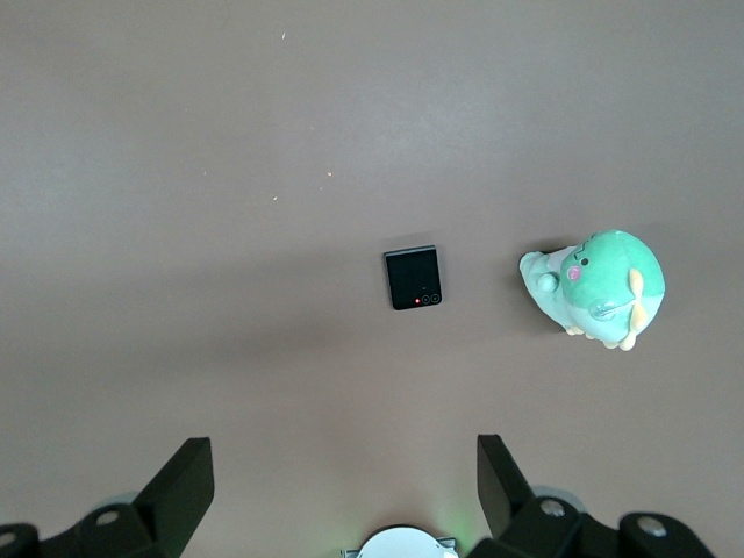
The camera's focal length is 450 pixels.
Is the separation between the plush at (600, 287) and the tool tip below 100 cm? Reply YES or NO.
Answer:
YES
